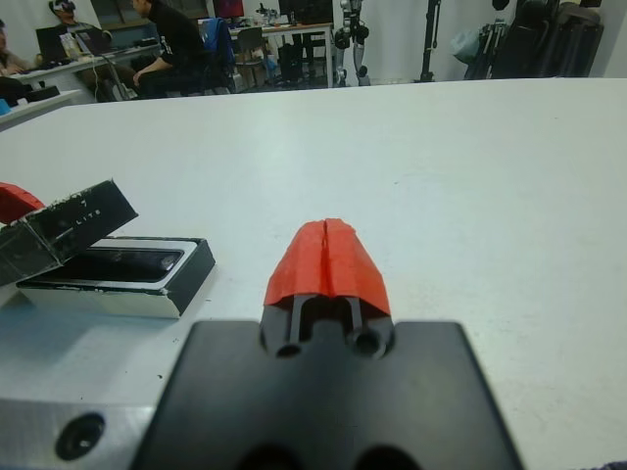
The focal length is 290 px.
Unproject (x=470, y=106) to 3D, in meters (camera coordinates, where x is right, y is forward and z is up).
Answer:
(0.247, 0.487, 0.247)

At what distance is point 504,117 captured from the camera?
42.9 centimetres

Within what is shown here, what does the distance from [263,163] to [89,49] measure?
10.929 feet

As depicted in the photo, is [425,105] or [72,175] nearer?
[72,175]

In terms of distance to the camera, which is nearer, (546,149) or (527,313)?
(527,313)

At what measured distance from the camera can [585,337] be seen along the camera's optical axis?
13.6cm

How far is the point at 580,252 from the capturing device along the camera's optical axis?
0.607 feet

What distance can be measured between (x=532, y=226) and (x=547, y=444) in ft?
0.512

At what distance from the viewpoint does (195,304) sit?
0.172m

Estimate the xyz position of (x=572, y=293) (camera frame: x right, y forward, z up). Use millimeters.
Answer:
(136, 158, -22)

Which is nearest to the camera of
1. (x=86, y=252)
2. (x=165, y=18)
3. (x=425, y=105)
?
(x=86, y=252)

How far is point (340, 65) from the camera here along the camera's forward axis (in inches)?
112.79

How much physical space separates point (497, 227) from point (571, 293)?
6.8cm

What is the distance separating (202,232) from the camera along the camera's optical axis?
0.765ft

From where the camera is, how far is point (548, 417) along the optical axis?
0.361 ft

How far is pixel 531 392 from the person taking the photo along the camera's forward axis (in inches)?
4.64

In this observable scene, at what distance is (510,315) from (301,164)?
261mm

